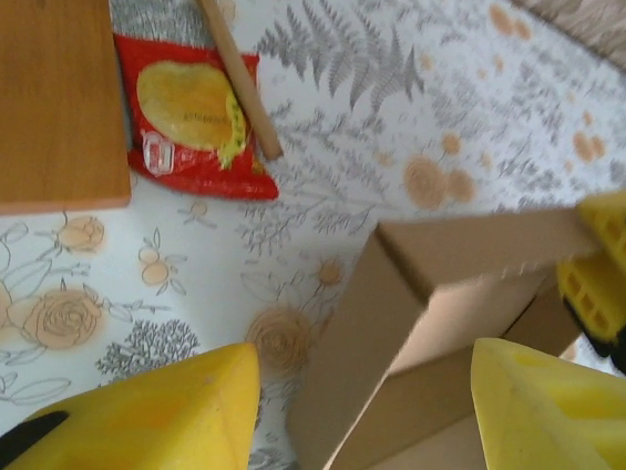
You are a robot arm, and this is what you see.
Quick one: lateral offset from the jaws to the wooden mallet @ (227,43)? That's 3.2 inches to the left.
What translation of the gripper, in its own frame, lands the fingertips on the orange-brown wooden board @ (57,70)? Go 5.8 inches to the left, 1.6 inches up and 5.6 inches forward.
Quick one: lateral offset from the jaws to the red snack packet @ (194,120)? That's 3.5 inches to the left.
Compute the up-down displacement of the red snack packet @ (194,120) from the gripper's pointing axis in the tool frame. Offset is 0.5 inches up.
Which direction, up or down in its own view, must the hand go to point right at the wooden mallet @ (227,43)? Move up in the image.
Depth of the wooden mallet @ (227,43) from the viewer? It's roughly 10.2 inches from the lens.
